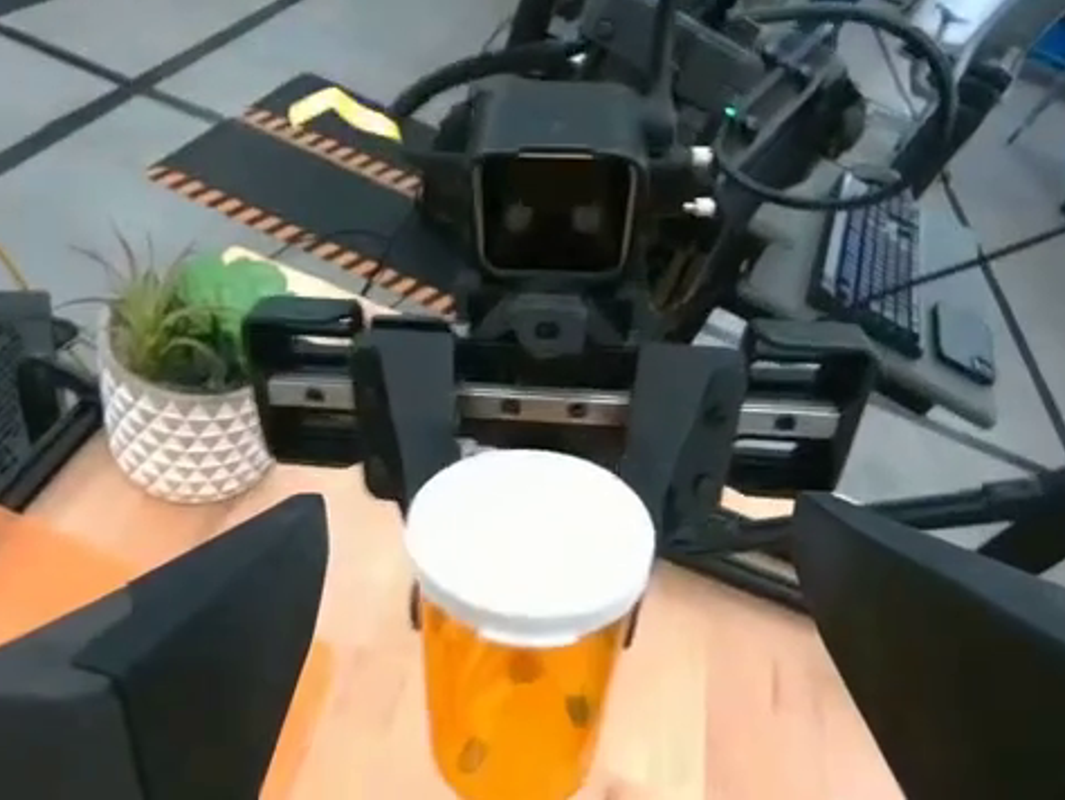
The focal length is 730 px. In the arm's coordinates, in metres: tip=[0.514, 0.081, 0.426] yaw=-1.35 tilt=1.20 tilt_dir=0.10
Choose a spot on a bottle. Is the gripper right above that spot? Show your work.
Bottle: at (526, 610)
Going straight down, the gripper lands at: (536, 576)
Error right in the picture ≈ -0.002 m
Error up in the picture ≈ -0.007 m
Picture right, in the arm's axes = (cos(yaw), sin(yaw)) = (cos(-1.35), sin(-1.35)) = (0.219, -0.976)
Picture up, in the arm's axes = (-sin(yaw), cos(yaw)) = (0.976, 0.219)
Move = error right × picture right + error up × picture up = -0.002 × (0.219, -0.976) + (-0.007) × (0.976, 0.219) = (-0.007, 0.000) m
New position = tip + move = (0.514, 0.081) + (-0.007, 0.000) = (0.507, 0.081) m
Distance to move = √((-0.007)² + 0.000²) = 0.007 m
Lined up (within 0.02 m)? 0.007 < 0.02, so yes
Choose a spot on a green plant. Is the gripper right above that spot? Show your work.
Green plant: at (187, 396)
Going straight down, the gripper lands at: (536, 576)
Error right in the picture ≈ -0.135 m
Error up in the picture ≈ 0.280 m
Picture right, in the arm's axes = (cos(yaw), sin(yaw)) = (cos(-1.35), sin(-1.35)) = (0.219, -0.976)
Picture up, in the arm's axes = (-sin(yaw), cos(yaw)) = (0.976, 0.219)
Move = error right × picture right + error up × picture up = -0.135 × (0.219, -0.976) + 0.280 × (0.976, 0.219) = (0.244, 0.193) m
New position = tip + move = (0.514, 0.081) + (0.244, 0.193) = (0.758, 0.274) m
Distance to move = √(0.244² + 0.193²) = 0.311 m
Lined up (within 0.02 m)? 0.311 ≥ 0.02, so no
